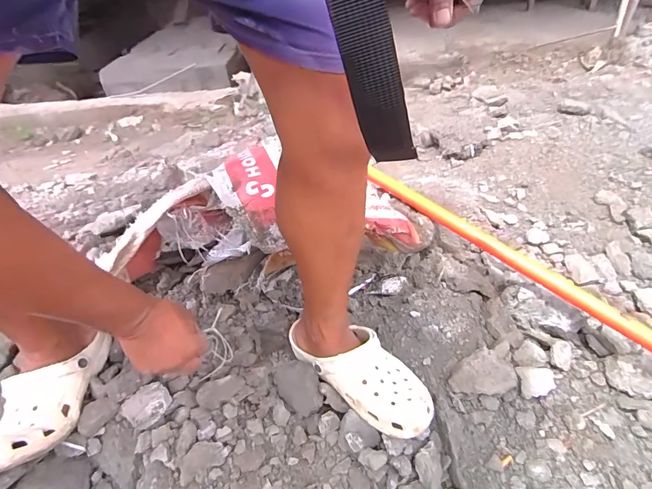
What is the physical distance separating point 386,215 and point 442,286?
7.81 inches

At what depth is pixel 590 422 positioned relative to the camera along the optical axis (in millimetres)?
687

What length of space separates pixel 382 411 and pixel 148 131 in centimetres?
227.9

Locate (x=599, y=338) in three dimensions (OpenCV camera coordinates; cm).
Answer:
(54.5, 18.8, 77.6)

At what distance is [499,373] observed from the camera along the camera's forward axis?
2.329 ft

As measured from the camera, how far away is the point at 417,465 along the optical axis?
2.027 ft

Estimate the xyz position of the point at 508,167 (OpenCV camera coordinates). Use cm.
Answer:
(60.2, -25.3, 128.4)

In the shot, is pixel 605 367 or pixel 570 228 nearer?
pixel 605 367

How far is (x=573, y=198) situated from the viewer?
1.176m

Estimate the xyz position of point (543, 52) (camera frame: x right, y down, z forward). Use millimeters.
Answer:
(1229, -1081, 2196)

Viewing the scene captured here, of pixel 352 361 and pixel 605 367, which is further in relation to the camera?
pixel 605 367

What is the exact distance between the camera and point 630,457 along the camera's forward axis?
2.116ft

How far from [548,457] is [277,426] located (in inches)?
17.96

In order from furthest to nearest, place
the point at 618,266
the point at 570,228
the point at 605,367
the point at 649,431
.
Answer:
1. the point at 570,228
2. the point at 618,266
3. the point at 605,367
4. the point at 649,431

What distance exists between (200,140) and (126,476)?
1508 millimetres

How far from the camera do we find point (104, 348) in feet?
2.321

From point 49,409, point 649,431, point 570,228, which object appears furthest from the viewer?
point 570,228

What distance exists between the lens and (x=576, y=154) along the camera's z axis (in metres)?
1.309

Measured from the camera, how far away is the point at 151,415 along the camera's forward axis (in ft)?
2.022

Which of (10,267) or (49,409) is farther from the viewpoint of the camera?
(49,409)

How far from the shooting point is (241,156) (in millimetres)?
782

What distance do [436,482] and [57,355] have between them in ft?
2.080

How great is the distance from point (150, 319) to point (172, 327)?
28 mm
